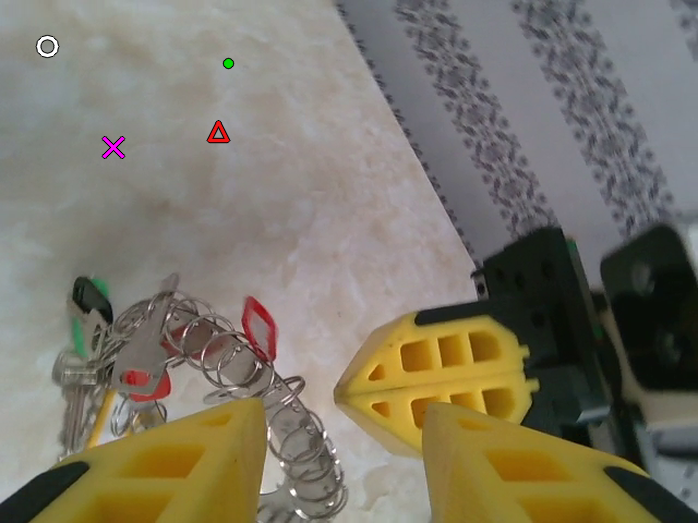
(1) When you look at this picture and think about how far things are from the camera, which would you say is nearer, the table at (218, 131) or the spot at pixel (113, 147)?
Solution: spot at pixel (113, 147)
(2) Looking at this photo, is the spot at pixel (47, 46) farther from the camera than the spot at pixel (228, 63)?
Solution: no
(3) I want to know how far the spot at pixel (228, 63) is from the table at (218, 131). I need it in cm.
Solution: 8.1
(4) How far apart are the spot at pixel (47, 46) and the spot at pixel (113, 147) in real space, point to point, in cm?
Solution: 7.7
